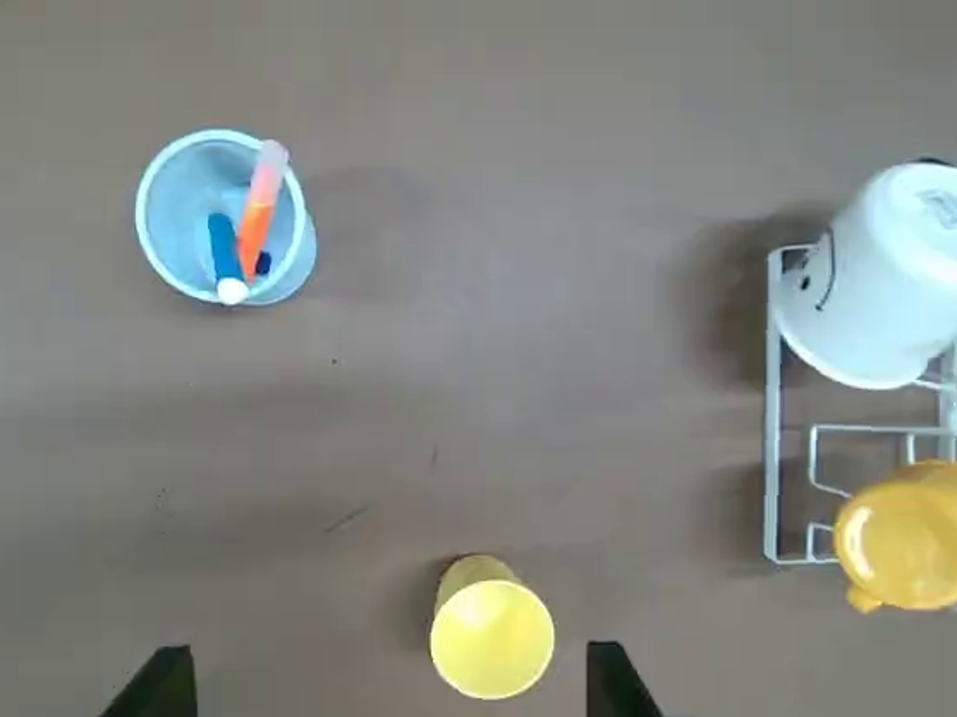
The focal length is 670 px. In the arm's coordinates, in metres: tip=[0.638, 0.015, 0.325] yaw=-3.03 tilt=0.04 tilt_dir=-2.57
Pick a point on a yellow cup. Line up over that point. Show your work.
Yellow cup: at (493, 638)
Going straight down, the gripper lands at: (406, 450)
Error right in the picture ≈ 0.055 m
Error up in the picture ≈ -0.114 m
Picture right, in the arm's axes = (cos(yaw), sin(yaw)) = (cos(-3.03), sin(-3.03)) = (-0.994, -0.111)
Picture up, in the arm's axes = (-sin(yaw), cos(yaw)) = (0.111, -0.994)
Move = error right · picture right + error up · picture up = 0.055 · (-0.994, -0.111) + (-0.114) · (0.111, -0.994) = (-0.067, 0.107) m
New position = tip + move = (0.638, 0.015) + (-0.067, 0.107) = (0.571, 0.122) m
Distance to move = √((-0.067)² + 0.107²) = 0.126 m
Lined up to begin with (within 0.02 m)? 0.126 ≥ 0.02, so no
